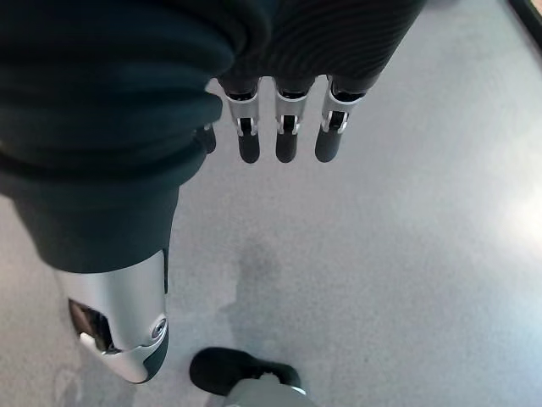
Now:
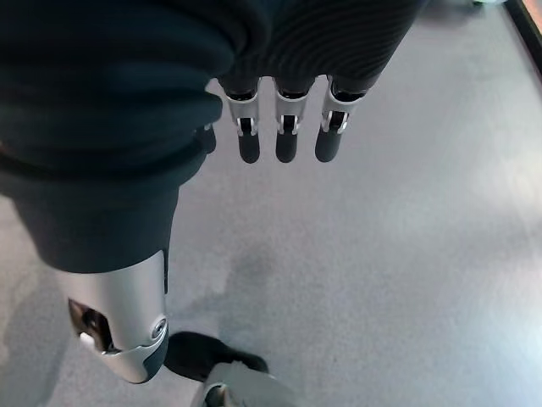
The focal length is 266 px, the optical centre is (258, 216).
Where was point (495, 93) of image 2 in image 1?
[496, 71]
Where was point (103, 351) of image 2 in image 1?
on the gripper
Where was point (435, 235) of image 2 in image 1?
[453, 221]
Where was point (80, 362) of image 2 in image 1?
[109, 387]
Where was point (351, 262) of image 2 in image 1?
[371, 258]
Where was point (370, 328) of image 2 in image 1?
[398, 324]
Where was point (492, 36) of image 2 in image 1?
[485, 13]
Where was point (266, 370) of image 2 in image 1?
[297, 378]
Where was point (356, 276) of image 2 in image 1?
[377, 272]
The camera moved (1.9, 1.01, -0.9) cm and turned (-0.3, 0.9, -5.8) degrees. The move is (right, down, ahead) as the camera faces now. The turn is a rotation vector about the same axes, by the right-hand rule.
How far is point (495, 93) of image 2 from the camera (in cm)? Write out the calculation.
In image 1: (496, 71)
Lens distortion: small
Without the rotation = (496, 71) rotated by (0.3, -0.9, 5.8) degrees = (502, 96)
Shift in x = 502 - 495 = 7 px, too small to triangulate
Depth: about 86.0 cm
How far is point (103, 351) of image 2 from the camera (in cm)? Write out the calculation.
In image 1: it moves with the camera, so can't triangulate
Depth: about 9.8 cm
